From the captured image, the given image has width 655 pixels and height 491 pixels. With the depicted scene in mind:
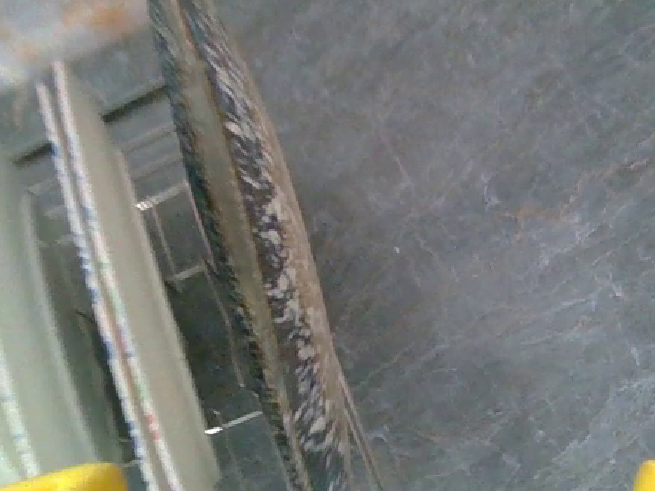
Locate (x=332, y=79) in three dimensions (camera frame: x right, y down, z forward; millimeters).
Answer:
(5, -124, 444)

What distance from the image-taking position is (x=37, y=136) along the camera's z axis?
0.504 meters

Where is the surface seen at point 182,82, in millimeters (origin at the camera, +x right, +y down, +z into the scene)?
(-37, -42, 157)

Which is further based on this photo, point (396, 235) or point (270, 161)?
point (396, 235)

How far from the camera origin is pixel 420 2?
0.437 metres

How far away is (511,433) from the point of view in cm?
36.2

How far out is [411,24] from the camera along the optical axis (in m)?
0.436

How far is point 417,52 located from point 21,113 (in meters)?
0.334

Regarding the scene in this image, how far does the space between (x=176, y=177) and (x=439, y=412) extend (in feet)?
0.867

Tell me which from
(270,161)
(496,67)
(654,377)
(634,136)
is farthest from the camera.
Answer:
(496,67)

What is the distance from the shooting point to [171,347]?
0.217 meters

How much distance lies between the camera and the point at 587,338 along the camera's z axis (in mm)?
361

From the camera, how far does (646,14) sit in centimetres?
39.2

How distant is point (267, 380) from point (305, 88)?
0.338 metres

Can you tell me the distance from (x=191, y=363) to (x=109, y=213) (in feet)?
0.804

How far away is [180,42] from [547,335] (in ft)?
0.982

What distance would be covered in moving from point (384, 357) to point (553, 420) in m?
0.117

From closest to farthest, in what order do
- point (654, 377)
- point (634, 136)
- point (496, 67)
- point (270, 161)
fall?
1. point (270, 161)
2. point (654, 377)
3. point (634, 136)
4. point (496, 67)

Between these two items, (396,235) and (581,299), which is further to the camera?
(396,235)

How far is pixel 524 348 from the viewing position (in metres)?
0.370

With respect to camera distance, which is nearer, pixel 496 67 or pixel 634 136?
pixel 634 136

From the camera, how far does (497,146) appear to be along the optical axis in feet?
1.316

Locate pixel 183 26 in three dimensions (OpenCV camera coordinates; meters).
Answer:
(-0.038, -0.058, 0.160)
